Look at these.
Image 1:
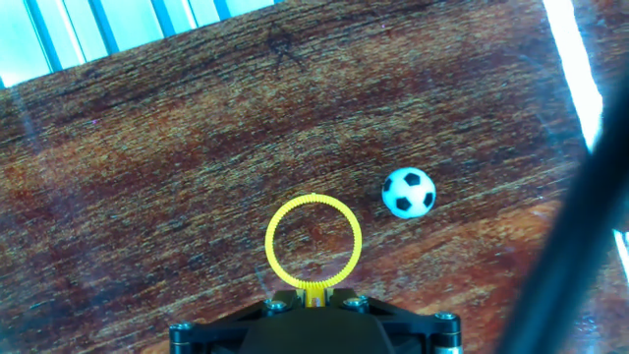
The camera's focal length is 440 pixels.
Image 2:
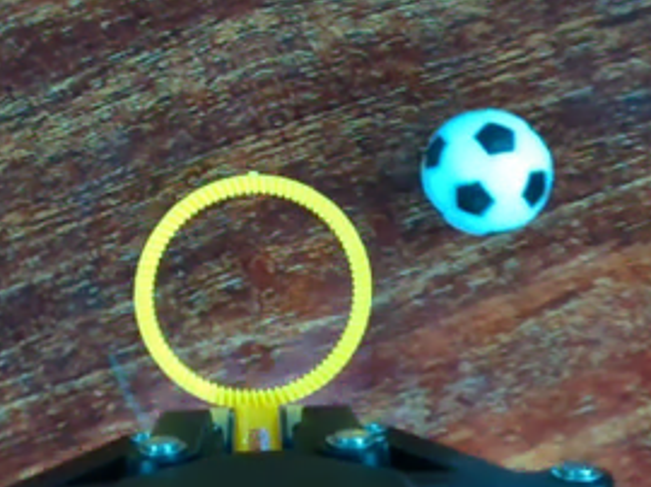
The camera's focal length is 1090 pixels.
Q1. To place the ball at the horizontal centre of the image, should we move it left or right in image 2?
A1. left

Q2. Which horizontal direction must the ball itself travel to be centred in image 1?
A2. left

